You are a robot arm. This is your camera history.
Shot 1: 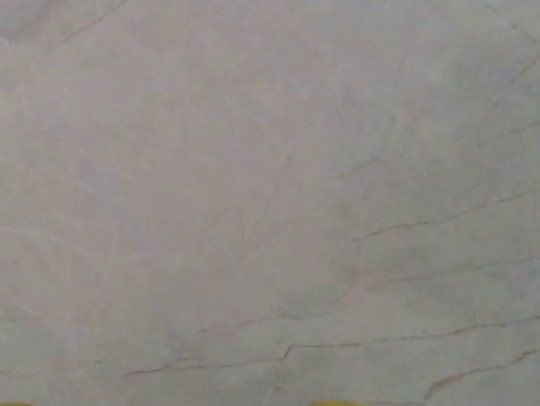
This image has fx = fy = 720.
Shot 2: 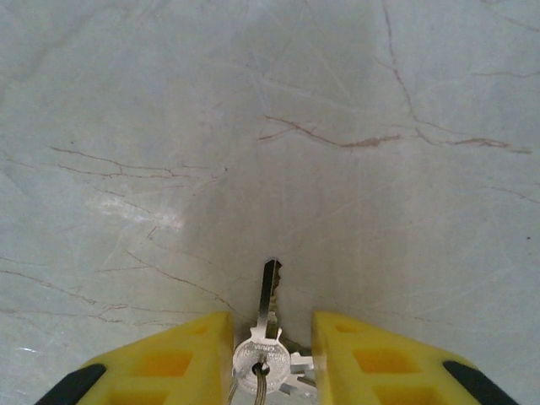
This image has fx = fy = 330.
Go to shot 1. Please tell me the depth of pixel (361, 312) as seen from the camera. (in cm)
About 18.5cm

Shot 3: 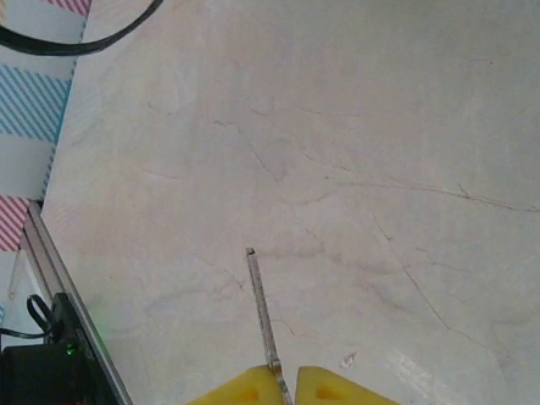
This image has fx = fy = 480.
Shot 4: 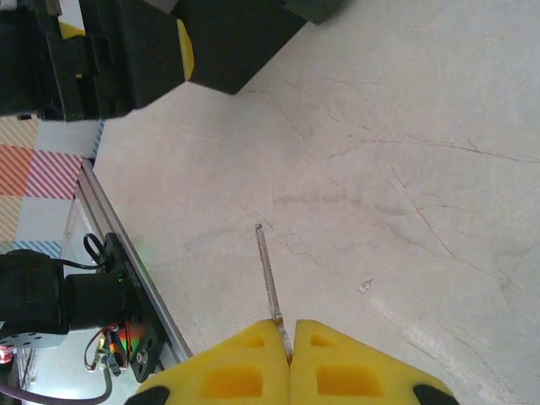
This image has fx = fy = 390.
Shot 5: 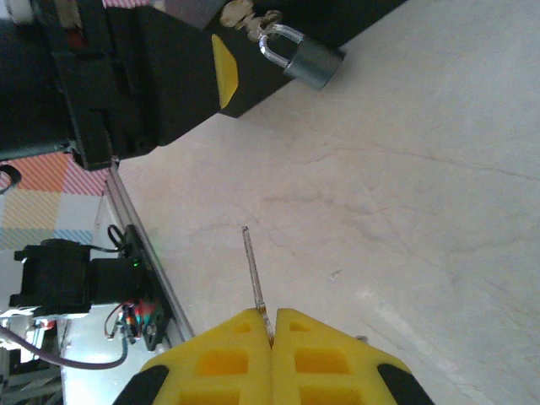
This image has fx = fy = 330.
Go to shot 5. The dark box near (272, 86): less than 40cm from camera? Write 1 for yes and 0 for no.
1

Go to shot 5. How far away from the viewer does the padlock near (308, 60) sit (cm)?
About 20.6cm

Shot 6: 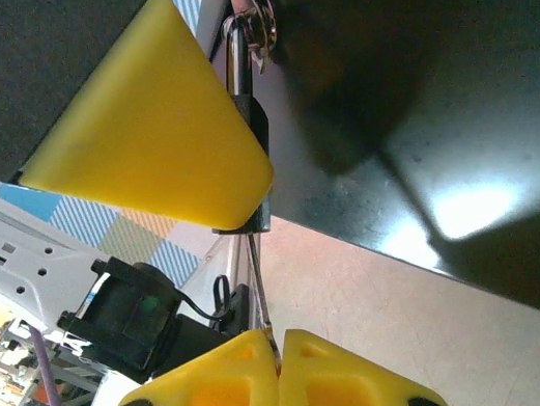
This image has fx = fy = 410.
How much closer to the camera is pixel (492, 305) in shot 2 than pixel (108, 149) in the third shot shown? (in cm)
38.8cm

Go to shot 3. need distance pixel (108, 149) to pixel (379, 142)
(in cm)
About 33.0cm

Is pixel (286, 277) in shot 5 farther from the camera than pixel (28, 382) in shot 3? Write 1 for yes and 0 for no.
0

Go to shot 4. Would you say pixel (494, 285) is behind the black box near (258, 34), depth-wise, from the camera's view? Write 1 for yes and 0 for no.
0

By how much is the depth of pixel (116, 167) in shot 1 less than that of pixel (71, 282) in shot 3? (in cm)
32.0cm

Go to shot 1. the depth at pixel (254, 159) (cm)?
About 18.7cm

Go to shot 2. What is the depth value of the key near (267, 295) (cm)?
About 9.0cm

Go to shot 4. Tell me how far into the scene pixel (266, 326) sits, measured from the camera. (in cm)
About 8.6cm

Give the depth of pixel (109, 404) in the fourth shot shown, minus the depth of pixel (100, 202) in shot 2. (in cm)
40.5cm

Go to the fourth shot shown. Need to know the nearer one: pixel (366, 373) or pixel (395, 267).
Pixel (366, 373)

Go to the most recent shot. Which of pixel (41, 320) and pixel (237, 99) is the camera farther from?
Pixel (41, 320)

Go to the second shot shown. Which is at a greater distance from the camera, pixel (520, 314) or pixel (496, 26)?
Pixel (520, 314)

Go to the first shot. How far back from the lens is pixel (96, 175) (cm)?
About 20.1cm

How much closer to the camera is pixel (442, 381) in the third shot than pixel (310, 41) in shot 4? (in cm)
8.4cm

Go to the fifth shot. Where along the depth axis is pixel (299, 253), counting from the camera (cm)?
About 23.8cm

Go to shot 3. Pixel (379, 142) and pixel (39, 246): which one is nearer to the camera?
Pixel (379, 142)

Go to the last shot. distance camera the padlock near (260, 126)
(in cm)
About 9.1cm

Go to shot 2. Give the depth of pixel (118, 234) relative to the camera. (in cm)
About 8.8cm

